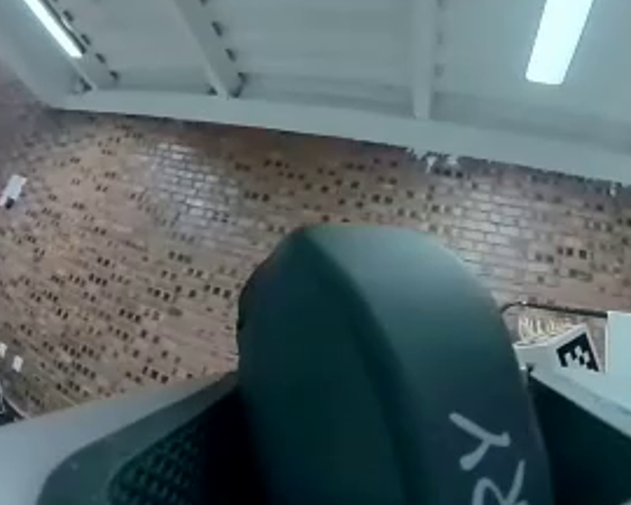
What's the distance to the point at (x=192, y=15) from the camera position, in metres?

1.915 metres

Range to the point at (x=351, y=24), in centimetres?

176.1 centimetres

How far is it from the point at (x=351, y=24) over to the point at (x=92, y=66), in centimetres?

255.8 centimetres

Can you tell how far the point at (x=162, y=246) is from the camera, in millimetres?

2134 millimetres

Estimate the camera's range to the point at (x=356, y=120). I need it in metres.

2.121 metres

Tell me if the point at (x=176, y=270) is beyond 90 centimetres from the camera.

Yes

